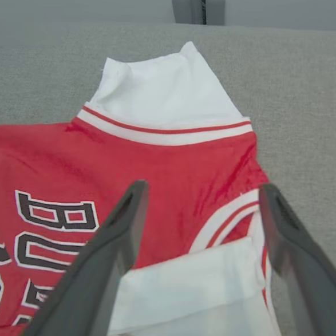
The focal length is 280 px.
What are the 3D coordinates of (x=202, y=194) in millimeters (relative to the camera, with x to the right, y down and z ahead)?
(28, 21, 219)

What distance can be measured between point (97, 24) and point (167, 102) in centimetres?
18.8

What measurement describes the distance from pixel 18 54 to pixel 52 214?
226 mm

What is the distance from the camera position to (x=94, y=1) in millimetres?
633

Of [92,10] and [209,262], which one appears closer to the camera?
[209,262]

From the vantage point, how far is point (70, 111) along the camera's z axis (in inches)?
11.37

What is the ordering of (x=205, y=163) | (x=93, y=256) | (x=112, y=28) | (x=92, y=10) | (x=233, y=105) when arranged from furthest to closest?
(x=92, y=10) > (x=112, y=28) > (x=233, y=105) > (x=205, y=163) > (x=93, y=256)

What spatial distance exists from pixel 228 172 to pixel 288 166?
51 mm

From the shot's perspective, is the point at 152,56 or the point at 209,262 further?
the point at 152,56

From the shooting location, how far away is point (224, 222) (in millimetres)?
203

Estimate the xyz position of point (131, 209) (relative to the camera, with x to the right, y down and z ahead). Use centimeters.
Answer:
(-1.2, 1.3, 9.4)

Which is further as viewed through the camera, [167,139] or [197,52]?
[197,52]

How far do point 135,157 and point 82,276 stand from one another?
0.176 metres

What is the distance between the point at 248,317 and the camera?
0.175 meters

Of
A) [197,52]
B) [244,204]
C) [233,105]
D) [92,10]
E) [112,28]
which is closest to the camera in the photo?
[244,204]

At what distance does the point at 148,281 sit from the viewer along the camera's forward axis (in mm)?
188

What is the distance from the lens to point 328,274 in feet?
0.207

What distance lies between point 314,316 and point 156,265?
0.146m

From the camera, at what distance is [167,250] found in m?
0.205

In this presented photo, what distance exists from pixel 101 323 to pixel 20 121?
0.270m

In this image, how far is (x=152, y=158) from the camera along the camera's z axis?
24.0 cm

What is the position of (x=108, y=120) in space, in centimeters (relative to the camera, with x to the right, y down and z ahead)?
(-5.1, -4.2, 25.4)

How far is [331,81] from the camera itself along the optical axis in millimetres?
260
